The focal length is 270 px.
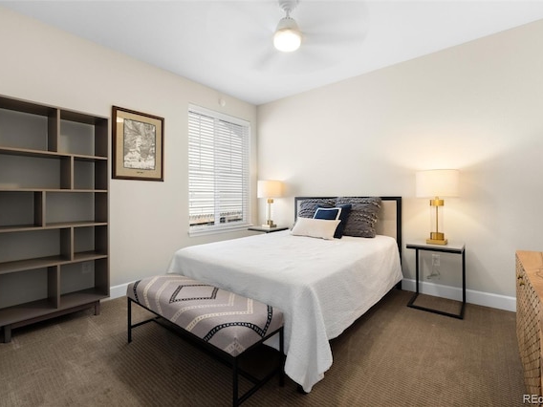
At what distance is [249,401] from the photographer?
1478 millimetres

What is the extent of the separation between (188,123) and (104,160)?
4.43ft

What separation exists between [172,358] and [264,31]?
2.89 metres

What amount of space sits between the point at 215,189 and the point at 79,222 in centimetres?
183

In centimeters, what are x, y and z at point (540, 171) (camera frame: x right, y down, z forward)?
(248, -30, 237)

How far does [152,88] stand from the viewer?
10.9 feet

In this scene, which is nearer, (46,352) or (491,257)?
(46,352)

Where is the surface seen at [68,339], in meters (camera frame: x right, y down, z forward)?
(-1.60, 1.08, 2.15)

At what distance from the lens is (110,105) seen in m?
2.98

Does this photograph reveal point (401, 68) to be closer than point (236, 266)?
No

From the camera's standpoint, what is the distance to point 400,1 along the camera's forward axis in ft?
7.08

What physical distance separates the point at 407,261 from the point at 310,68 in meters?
2.63

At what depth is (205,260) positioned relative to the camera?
2179mm

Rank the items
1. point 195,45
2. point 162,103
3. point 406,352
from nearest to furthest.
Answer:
point 406,352 < point 195,45 < point 162,103

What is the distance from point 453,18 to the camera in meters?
2.36

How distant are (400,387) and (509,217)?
81.9 inches

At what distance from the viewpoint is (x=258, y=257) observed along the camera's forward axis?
2.15 metres

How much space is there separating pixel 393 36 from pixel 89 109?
320cm

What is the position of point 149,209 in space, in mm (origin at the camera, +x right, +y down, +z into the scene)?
(-1493, 76, 3316)

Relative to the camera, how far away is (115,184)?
301 cm

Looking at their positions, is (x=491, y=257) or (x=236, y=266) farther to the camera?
(x=491, y=257)

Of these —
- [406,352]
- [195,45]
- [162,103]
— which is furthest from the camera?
[162,103]

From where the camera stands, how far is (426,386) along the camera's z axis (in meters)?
1.55
